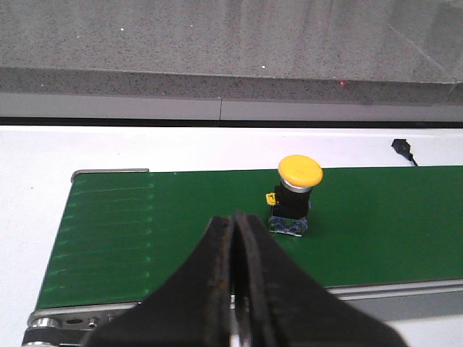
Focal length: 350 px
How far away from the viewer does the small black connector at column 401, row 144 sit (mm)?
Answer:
578 millimetres.
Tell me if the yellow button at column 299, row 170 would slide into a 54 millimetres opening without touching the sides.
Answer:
Yep.
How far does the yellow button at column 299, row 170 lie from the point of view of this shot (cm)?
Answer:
31.2 centimetres.
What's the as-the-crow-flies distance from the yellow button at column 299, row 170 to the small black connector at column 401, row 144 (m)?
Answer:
0.343 metres.
